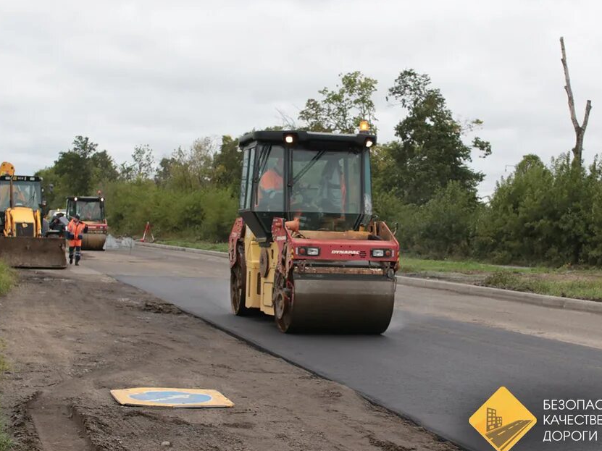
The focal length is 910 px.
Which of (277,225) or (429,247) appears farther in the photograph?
(429,247)

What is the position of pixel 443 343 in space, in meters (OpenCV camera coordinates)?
(1.86, 1.54, 11.87)

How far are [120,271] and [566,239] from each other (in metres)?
14.6

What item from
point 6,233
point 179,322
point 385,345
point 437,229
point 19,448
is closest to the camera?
point 19,448

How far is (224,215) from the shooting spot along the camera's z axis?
181ft

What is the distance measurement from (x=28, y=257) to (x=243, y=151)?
13.3 m

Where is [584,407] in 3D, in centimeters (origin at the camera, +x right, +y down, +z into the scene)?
(244, 156, 784)

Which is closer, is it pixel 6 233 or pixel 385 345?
pixel 385 345

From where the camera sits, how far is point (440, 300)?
1898 cm

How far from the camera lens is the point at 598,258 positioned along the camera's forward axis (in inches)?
1139

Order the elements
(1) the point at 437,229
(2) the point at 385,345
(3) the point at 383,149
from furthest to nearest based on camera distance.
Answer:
(3) the point at 383,149, (1) the point at 437,229, (2) the point at 385,345

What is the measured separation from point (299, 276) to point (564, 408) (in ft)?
15.8

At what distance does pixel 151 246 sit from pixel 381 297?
40.9 metres

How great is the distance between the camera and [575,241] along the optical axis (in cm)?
3028

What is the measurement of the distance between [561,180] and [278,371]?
2355 centimetres

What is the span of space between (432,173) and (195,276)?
33.8 m

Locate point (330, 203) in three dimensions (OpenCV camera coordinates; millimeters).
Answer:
(442, -334, 13543)

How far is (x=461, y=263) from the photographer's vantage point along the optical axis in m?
31.1

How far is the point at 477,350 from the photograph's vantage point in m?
11.2

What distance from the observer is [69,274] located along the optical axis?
23.9 m

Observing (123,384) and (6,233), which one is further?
(6,233)

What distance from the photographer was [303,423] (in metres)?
6.90

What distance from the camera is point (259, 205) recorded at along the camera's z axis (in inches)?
530
